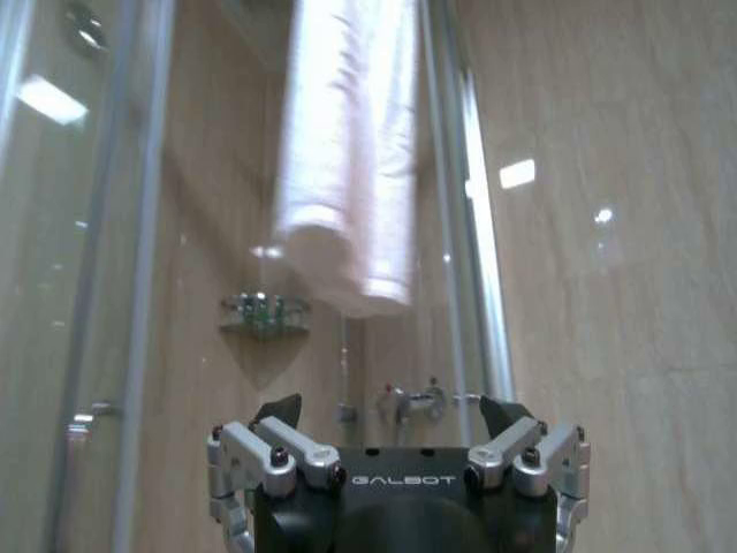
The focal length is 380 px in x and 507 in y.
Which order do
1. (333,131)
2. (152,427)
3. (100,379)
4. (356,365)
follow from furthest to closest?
1. (356,365)
2. (152,427)
3. (100,379)
4. (333,131)

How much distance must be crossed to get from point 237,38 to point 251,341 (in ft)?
3.002

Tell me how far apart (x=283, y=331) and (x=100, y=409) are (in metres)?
0.915

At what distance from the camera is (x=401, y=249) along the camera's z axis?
461 mm

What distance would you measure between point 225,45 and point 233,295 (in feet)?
2.415

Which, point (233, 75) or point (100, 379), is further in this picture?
point (233, 75)

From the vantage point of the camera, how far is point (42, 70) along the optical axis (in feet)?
2.755

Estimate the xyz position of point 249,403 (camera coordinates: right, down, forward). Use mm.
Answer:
(-449, 343, 1366)

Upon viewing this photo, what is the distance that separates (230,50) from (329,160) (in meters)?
1.356

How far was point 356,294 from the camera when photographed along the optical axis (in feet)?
1.409

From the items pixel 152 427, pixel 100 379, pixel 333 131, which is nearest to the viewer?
pixel 333 131

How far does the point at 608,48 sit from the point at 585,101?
130mm

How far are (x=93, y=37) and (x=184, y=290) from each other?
1.772 ft

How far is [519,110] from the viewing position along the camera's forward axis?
1155mm

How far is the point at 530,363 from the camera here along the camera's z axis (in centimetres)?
99.6

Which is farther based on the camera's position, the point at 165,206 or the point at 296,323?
the point at 296,323

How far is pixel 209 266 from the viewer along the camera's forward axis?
4.122 feet

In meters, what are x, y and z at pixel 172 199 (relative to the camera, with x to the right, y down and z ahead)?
(-0.614, -0.182, 1.147)

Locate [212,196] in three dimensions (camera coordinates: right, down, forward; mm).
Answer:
(-557, -216, 1307)

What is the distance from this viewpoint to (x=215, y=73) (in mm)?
1391

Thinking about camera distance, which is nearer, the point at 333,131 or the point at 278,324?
the point at 333,131

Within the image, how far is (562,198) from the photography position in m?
1.085

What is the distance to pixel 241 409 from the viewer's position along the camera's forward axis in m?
1.324
